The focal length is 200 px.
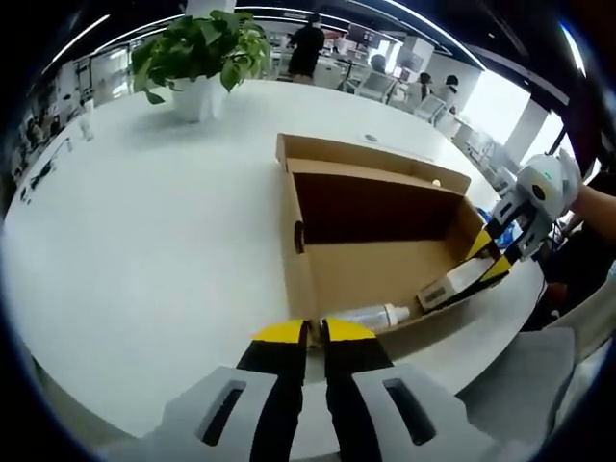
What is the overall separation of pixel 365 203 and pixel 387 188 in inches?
1.33

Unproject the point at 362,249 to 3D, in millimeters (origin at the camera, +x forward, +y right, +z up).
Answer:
(265, 63, -27)

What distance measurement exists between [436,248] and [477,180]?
631 mm

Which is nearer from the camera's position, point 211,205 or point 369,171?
point 211,205

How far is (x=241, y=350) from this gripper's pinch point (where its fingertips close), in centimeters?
10.0

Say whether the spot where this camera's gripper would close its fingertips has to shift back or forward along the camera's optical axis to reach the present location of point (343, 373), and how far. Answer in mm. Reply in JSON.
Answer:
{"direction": "back", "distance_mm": 63}

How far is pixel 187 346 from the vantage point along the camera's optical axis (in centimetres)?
14.4

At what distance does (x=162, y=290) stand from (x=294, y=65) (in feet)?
9.383

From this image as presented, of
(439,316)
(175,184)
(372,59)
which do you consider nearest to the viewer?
(439,316)

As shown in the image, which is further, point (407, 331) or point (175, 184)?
point (175, 184)

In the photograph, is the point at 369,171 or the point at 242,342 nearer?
the point at 242,342

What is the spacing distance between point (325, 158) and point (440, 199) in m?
0.207

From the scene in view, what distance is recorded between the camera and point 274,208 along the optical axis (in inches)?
10.95

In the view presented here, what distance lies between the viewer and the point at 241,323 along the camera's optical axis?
176 mm

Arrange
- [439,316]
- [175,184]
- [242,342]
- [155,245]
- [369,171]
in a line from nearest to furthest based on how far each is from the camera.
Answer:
[242,342]
[155,245]
[439,316]
[175,184]
[369,171]

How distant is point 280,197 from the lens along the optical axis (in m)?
0.294

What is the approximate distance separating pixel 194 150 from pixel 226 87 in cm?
14.5

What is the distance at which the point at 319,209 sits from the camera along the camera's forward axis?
23.4cm

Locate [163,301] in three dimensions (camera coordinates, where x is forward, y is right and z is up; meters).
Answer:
(0.162, -0.163, -0.077)

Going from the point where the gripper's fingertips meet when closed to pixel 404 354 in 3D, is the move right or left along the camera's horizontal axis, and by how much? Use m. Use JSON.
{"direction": "right", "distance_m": 0.106}

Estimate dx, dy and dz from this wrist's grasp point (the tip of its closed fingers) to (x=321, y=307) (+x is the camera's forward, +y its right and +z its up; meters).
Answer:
(0.074, 0.010, -0.030)

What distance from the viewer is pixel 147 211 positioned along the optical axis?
222 millimetres

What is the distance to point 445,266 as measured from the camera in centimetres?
28.2

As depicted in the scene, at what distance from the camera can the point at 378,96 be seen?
2.228 metres

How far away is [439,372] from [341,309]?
16.5cm

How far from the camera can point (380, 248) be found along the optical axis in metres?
0.273

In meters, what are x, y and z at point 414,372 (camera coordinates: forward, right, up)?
(0.053, 0.036, -0.052)
